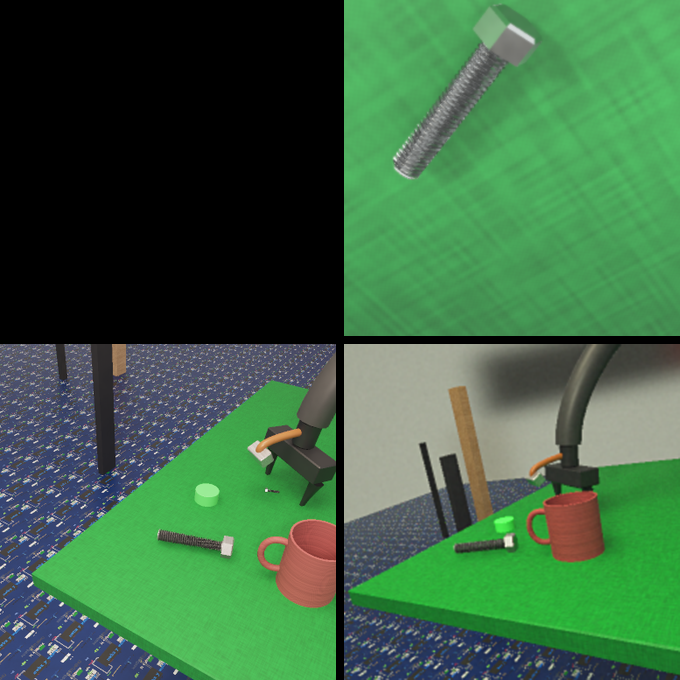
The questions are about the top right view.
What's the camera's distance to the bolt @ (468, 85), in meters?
0.09 meters
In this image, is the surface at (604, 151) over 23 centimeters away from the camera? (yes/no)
no
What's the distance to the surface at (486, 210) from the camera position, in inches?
5 inches
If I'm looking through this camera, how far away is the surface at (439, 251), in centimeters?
12 centimeters
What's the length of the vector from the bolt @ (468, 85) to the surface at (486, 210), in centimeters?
3 centimeters
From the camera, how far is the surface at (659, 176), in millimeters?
115 millimeters
